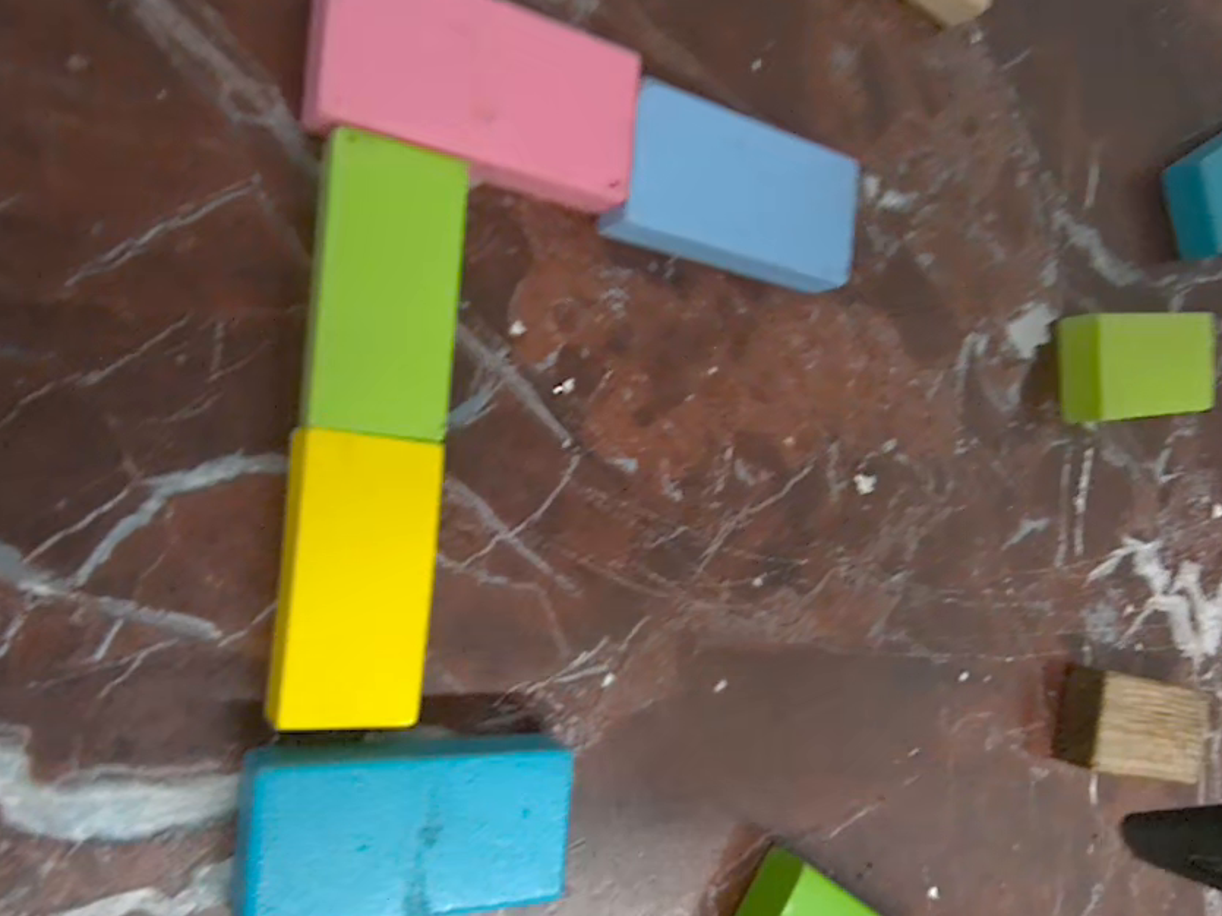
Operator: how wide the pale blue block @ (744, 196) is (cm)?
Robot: around 3 cm
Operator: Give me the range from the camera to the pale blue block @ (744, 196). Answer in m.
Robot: around 0.22 m
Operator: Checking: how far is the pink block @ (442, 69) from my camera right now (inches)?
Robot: around 7 in
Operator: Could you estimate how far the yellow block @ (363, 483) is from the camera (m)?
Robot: around 0.18 m
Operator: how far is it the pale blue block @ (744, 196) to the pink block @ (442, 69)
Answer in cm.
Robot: around 7 cm
